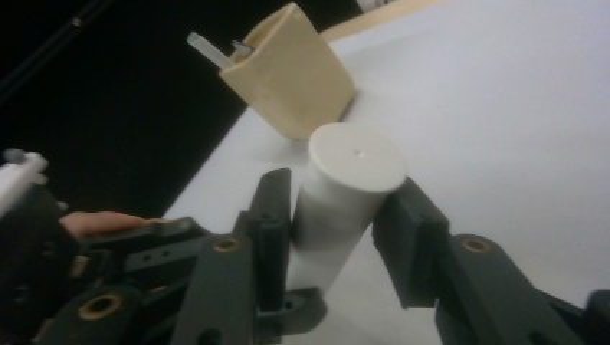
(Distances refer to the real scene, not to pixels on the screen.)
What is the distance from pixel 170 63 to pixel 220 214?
1.076 feet

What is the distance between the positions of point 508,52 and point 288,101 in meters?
0.18

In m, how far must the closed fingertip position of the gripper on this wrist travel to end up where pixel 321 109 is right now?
0.20

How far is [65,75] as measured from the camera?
1.583 ft

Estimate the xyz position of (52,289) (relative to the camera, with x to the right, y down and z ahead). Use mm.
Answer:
(-107, 50, 132)

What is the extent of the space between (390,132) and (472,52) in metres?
0.09

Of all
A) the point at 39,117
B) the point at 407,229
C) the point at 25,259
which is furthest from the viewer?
the point at 39,117

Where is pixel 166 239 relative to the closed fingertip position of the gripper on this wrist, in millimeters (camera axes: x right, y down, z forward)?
(-77, 26, 41)

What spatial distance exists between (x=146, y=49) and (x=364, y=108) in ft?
1.37

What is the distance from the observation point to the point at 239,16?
58.8 centimetres

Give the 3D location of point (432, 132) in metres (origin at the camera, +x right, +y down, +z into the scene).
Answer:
(0.095, -0.029, 0.231)

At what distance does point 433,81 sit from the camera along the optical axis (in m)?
0.27

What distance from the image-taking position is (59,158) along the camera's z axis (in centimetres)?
49.6

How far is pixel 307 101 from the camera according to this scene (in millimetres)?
295

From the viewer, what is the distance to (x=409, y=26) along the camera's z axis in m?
0.36

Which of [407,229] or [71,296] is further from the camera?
[71,296]

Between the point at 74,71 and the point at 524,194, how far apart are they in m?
0.60

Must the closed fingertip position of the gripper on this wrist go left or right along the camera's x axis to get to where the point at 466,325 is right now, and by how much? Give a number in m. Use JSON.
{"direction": "right", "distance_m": 0.020}

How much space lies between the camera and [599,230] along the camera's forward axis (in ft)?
0.43

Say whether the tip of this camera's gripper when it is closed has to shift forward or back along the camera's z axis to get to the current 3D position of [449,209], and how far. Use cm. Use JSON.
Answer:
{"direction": "forward", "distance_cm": 7.1}

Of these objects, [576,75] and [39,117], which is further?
[39,117]

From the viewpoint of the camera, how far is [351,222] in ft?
0.27

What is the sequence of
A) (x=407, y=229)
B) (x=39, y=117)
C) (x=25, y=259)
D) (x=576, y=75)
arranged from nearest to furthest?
(x=407, y=229) < (x=25, y=259) < (x=576, y=75) < (x=39, y=117)

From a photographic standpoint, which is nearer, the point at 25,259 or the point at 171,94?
the point at 25,259

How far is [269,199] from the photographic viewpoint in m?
0.08

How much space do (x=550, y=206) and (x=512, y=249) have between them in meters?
0.03

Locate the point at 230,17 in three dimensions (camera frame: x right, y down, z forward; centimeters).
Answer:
(-13.8, -28.9, 58.2)
